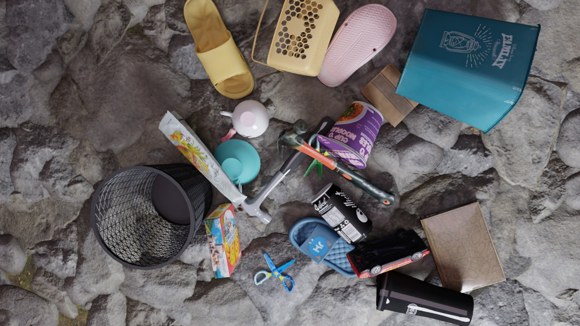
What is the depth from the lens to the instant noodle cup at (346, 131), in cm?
95.8
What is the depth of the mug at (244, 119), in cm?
100.0
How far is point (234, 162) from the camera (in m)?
1.000
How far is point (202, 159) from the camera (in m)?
0.967
